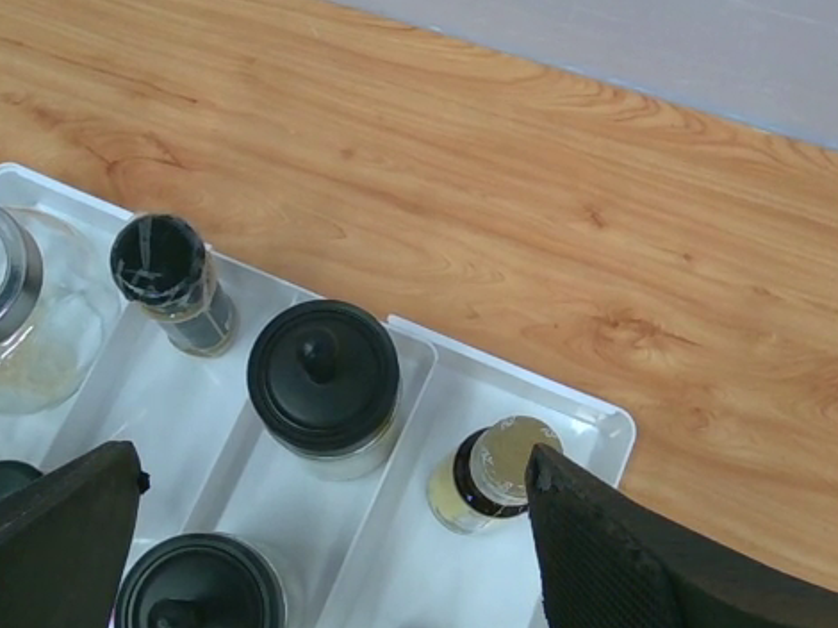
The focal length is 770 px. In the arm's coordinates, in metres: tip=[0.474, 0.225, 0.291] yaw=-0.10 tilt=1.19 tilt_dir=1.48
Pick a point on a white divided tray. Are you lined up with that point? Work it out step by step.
White divided tray: pixel (396, 577)
Where the gripper would land if lowered straight down: (356, 555)
Gap right in the picture ≈ 0.021 m
Gap up in the picture ≈ -0.009 m
Picture right, in the arm's axes = (cos(yaw), sin(yaw)) = (cos(-0.10), sin(-0.10)) = (0.995, -0.100)
Picture up, in the arm's axes = (-sin(yaw), cos(yaw)) = (0.100, 0.995)
Move = gap right × picture right + gap up × picture up = 0.021 × (0.995, -0.100) + (-0.009) × (0.100, 0.995) = (0.020, -0.011) m
New position = tip + move = (0.474, 0.225) + (0.020, -0.011) = (0.494, 0.214) m
Distance to move = √(0.020² + (-0.011)²) = 0.023 m
Lined up (within 0.02 m)? 0.023 ≥ 0.02, so no
